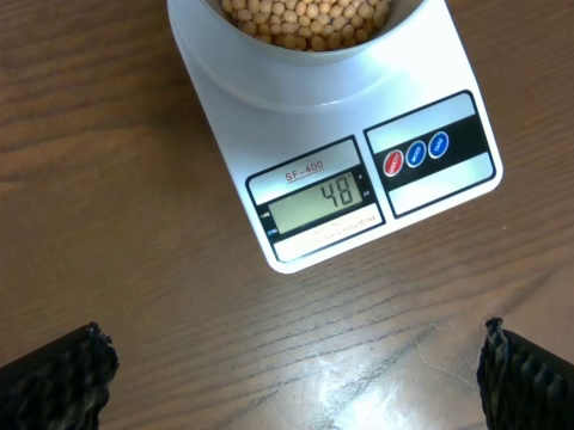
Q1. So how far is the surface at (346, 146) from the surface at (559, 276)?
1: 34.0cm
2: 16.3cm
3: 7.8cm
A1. 2

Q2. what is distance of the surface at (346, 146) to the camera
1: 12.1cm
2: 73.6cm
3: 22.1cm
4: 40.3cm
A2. 3

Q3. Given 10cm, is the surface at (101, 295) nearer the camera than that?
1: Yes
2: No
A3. 2

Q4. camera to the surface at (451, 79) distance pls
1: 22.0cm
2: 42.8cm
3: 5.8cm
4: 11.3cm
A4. 1

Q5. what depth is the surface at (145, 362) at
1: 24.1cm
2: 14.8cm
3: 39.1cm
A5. 1

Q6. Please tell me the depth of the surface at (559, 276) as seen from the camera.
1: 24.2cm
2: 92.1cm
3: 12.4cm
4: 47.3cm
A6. 1

